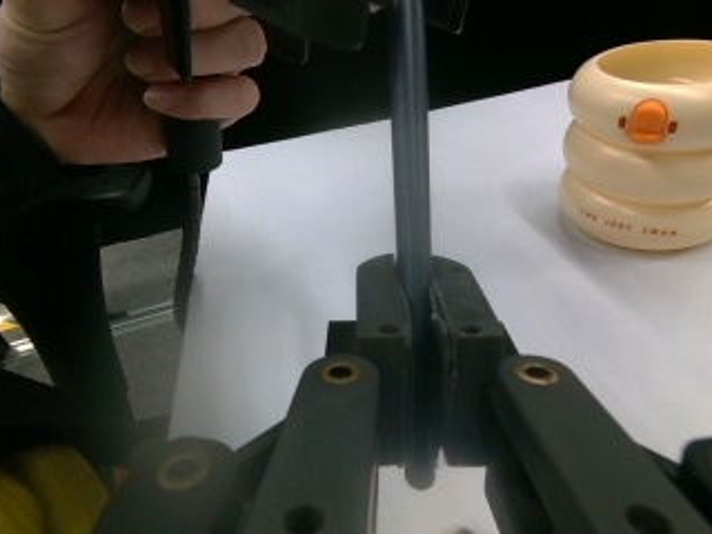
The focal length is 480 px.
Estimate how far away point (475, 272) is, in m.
0.30
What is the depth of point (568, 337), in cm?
24.4
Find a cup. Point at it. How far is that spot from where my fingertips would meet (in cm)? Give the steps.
Where the fingertips would meet: at (404, 303), depth ≈ 11.2 cm
Cup: at (677, 99), depth ≈ 22.8 cm
Forward = object depth − fingertip depth = 22.8 − 11.2 = 11.6 cm
Right of the fingertips ≈ 13.9 cm
Down from the fingertips ≈ -8.9 cm
Distance = √(forward² + right² + down²) = √(11.6² + 13.9² + (-8.9)²) = 20.2 cm
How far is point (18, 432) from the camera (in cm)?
30.0
